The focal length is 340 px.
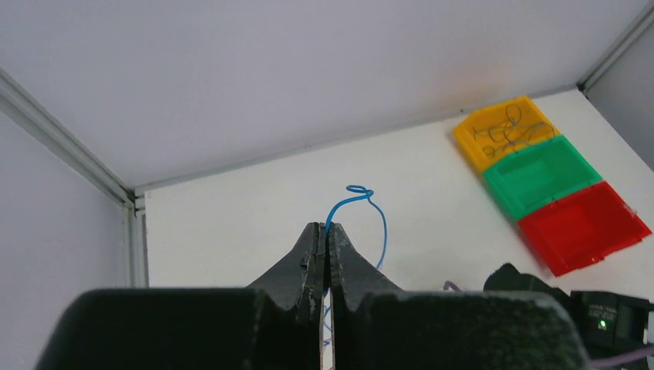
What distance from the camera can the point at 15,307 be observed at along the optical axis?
1.255 feet

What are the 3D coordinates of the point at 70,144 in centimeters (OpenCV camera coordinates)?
(-44.0, -7.3, 55.6)

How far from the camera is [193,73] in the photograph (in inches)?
20.99

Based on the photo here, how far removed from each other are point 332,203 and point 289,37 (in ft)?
1.053

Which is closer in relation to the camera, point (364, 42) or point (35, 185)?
point (35, 185)

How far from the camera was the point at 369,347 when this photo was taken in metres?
0.032

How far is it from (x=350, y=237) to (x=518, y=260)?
321 mm

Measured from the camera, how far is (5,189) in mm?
411

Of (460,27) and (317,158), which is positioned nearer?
(460,27)

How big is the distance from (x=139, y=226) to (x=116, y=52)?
358 millimetres

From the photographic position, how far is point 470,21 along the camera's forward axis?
2.029ft

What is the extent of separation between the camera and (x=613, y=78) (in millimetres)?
819

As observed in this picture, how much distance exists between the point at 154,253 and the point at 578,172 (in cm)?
86.3

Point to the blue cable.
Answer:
(351, 200)

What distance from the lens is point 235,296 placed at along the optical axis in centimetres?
3.3

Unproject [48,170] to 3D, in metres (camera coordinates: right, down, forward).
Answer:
(-0.426, -0.026, 0.496)

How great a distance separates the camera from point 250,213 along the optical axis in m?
0.676
